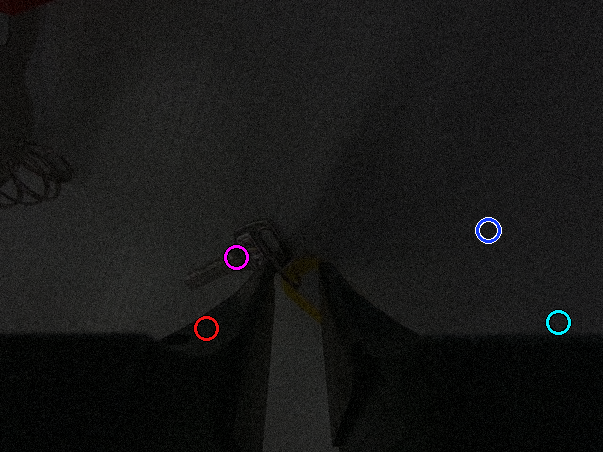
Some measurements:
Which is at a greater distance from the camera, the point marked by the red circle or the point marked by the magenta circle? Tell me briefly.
Probably the point marked by the magenta circle.
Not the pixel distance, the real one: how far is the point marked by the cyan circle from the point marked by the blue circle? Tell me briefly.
approx 58 millimetres
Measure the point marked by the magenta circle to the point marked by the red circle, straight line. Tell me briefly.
Close to 76 millimetres.
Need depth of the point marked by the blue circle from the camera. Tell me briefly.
Depth: 140 millimetres.
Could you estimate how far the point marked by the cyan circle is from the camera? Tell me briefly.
156 millimetres from the camera.
